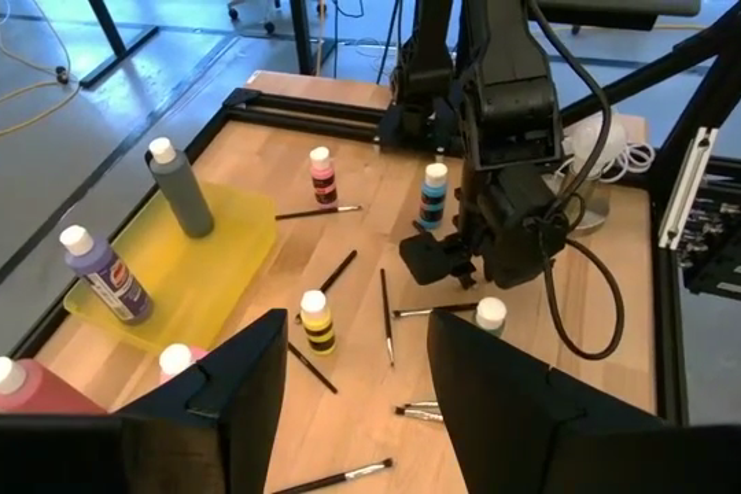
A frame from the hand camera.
Q1. Would you mind estimating how wide the purple bottle @ (93, 260) is, in inches? No need to be exact.
A1. 2

Q2. How wide must the gripper open to fit around the grey bottle @ (166, 159), in inches? No need to be exact.
A2. 2

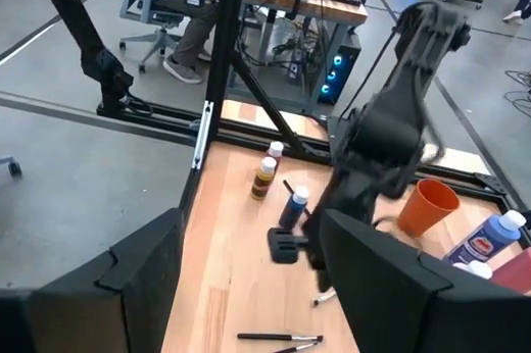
Q3. Would you mind estimating how wide the orange cup @ (432, 203) is, in inches? No need to be exact.
A3. 3

